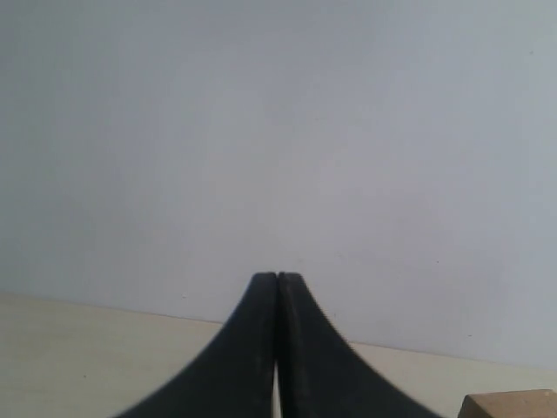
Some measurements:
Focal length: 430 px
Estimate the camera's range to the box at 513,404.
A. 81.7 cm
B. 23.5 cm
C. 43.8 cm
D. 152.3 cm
C
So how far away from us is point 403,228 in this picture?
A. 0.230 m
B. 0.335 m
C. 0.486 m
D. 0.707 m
D
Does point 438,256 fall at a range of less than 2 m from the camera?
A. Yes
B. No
A
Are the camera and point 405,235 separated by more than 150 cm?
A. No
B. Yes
A
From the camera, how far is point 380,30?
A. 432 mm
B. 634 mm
B
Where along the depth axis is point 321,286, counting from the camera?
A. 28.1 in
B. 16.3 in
A
